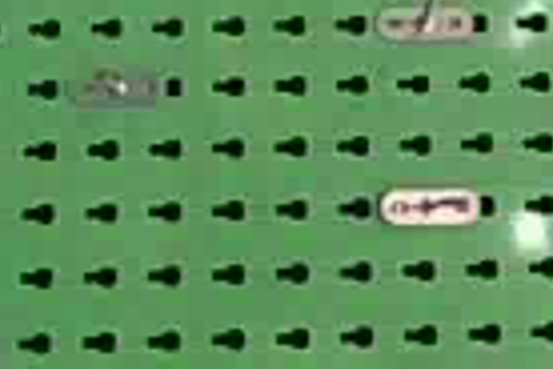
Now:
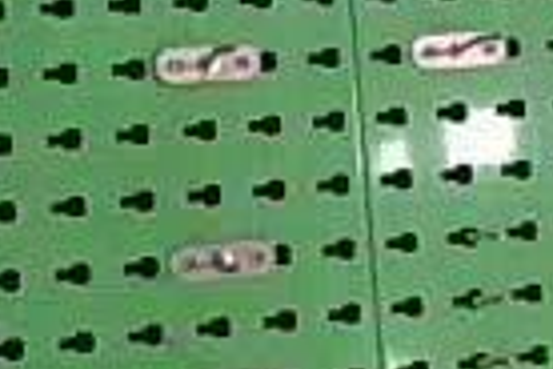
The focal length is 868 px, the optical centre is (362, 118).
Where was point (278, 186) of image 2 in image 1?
[493, 330]
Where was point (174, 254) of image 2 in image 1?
out of view
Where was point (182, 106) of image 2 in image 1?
[403, 246]
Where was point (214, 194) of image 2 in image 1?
[430, 335]
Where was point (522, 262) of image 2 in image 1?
out of view
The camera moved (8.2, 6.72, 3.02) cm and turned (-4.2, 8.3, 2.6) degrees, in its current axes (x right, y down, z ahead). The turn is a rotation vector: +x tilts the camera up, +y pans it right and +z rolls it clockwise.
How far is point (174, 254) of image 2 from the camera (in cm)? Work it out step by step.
In image 1: out of view, so can't triangulate
Estimated depth ~ 72.7 cm
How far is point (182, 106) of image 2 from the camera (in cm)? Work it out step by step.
In image 1: (403, 246)
Lens distortion: small
With the camera's turn undone = (403, 246) rotated by (4.2, -8.3, -2.6) degrees = (281, 183)
Shift in x = 281 - 182 = 99 px
Pixels from centre = 281 - 362 = -81 px
Depth = (focal length * move right - pixels from centre * move ahead) / shift = (868 * 8.2 - (-81) * 3.02) / 99 = (7117.6 - (-244.62)) / 99 = 7362.22 / 99 = 74.4 cm
